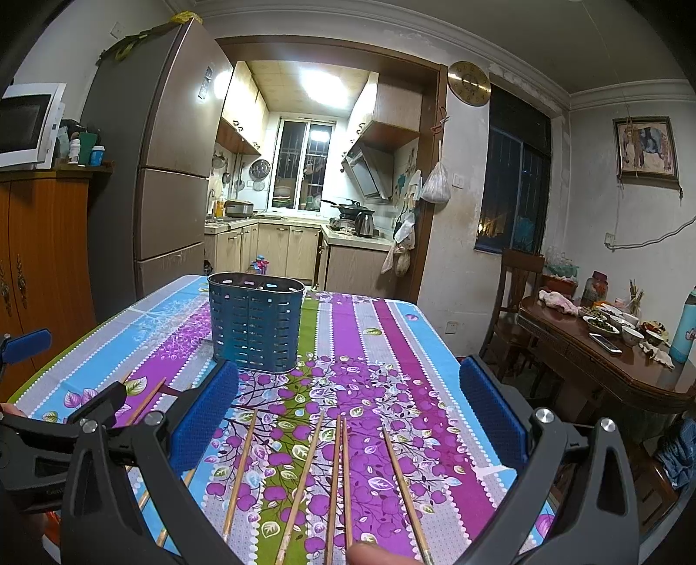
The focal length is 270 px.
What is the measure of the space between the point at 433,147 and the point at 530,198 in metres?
1.008

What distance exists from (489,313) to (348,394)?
1791mm

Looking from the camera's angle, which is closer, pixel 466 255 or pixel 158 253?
pixel 158 253

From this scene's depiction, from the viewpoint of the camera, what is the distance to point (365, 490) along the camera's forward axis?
22.4 cm

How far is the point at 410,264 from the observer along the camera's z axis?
1699 mm

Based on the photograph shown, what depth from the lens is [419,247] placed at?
163.0cm

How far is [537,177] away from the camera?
169.0cm

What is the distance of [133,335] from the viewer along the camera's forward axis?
398 mm

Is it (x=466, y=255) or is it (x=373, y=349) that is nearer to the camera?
(x=373, y=349)

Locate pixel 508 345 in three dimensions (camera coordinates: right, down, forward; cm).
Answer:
(108.8, 39.8, 157.2)

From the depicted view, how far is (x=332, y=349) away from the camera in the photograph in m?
0.510

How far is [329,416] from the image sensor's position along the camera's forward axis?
0.334 m

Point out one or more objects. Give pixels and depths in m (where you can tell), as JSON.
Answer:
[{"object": "blue slotted utensil holder", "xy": [255, 321], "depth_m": 0.377}, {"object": "wooden dining table", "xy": [609, 360]}, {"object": "chair", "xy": [514, 302], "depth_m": 1.745}]

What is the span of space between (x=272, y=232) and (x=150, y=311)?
2.741 meters

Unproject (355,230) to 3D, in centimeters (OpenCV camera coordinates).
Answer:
(4.9, -48.6, 221.5)

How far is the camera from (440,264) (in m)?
1.642

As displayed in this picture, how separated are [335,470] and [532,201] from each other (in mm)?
2330

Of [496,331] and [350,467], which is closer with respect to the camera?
[350,467]
